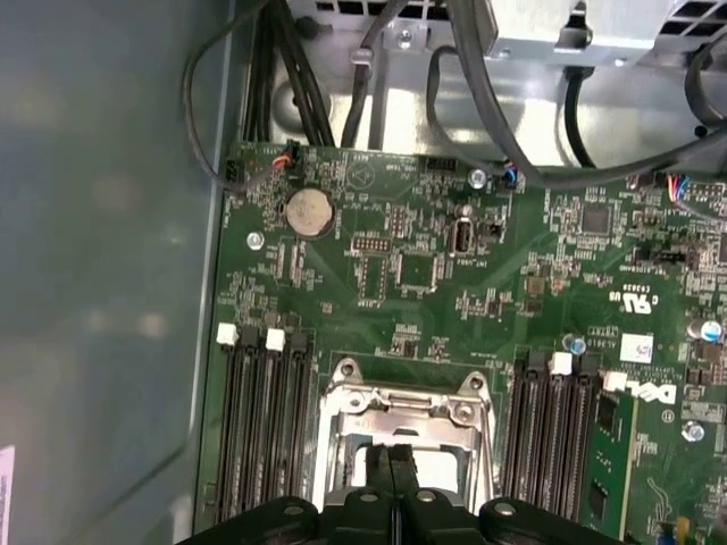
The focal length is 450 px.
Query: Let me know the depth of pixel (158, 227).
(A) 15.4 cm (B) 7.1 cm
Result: A
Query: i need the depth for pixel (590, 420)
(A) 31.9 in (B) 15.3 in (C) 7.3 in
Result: C
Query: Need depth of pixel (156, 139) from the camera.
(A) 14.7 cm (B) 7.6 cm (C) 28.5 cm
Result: A
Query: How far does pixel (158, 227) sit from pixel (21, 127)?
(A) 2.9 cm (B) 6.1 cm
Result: B
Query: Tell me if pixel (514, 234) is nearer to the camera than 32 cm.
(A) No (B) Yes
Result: B
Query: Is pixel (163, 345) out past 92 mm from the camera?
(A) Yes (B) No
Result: A
